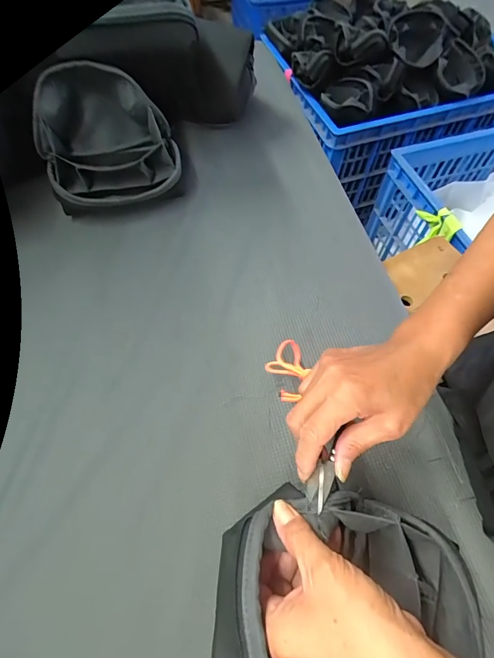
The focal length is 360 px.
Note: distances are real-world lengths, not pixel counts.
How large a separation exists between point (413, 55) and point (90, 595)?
1.39 metres

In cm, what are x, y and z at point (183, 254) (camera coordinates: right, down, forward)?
(-8.3, -9.8, 47.1)

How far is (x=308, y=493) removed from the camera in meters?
0.25

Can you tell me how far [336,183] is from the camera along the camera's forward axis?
0.49 metres

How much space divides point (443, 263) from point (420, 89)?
67.8 cm

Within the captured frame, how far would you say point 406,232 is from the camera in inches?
43.08

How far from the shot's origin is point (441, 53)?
3.384 ft

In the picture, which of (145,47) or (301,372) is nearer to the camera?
(301,372)

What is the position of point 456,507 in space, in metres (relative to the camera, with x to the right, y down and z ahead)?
(0.185, 0.157, 0.314)

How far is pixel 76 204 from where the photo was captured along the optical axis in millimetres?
459

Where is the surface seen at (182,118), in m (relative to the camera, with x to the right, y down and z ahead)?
(-0.107, -0.347, 0.586)

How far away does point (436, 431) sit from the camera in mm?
340

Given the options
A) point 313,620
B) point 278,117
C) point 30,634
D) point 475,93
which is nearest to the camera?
point 313,620

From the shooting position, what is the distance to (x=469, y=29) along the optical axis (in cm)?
109.0

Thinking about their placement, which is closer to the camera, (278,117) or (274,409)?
(274,409)

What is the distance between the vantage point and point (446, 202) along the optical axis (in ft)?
3.96

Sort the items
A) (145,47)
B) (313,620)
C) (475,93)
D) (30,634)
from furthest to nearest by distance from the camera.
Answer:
(475,93)
(145,47)
(30,634)
(313,620)

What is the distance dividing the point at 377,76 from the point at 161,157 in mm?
919

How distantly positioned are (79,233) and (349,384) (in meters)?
0.42

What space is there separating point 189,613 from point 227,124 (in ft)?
2.06

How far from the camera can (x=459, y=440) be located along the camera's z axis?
1.103 feet

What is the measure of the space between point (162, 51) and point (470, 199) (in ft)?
3.78
